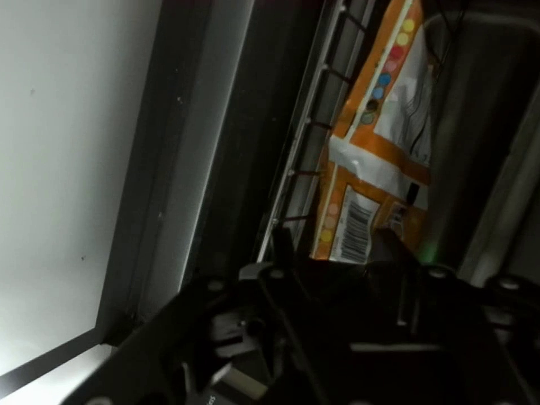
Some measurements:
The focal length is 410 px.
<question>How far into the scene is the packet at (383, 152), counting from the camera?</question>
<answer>20.0cm</answer>
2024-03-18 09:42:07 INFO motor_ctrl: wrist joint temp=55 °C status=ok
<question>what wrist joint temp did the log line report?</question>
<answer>55 °C</answer>
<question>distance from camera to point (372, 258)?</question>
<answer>17.7cm</answer>
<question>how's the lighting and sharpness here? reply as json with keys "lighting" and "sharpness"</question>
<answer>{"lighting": "dim", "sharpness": "a bit soft"}</answer>
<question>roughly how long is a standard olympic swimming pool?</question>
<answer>50 metres</answer>
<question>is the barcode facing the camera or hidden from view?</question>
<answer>facing the camera</answer>
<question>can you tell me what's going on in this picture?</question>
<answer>a dark gripper is reaching toward an orange and white package lying beside some metal wire bars, with a pale panel off to the left.</answer>
